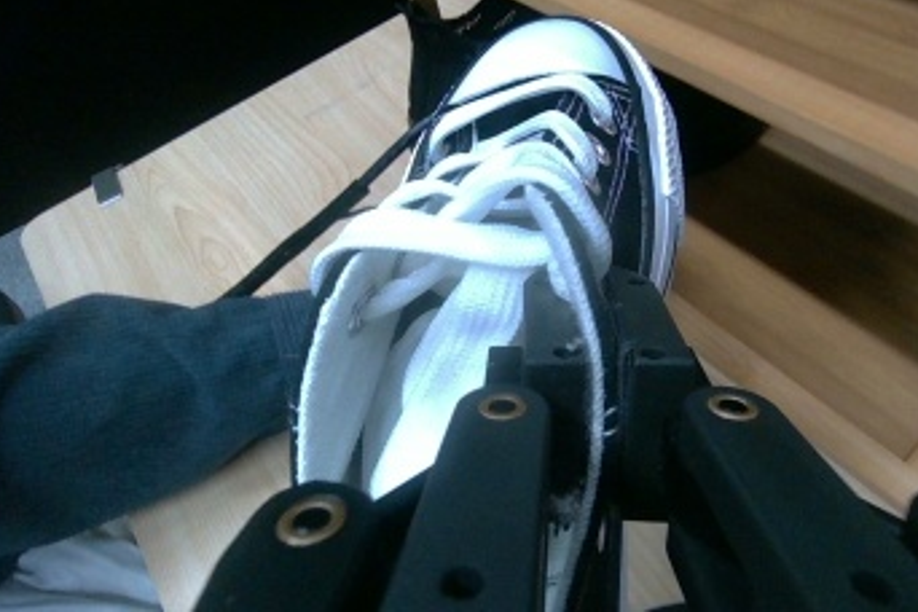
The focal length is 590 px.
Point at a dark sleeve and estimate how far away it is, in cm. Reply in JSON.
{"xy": [122, 390], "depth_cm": 27.9}
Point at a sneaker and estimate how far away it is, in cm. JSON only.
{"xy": [540, 189], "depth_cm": 11.3}
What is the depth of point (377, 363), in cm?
13.6
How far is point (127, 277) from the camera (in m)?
0.467
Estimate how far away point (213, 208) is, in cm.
50.0
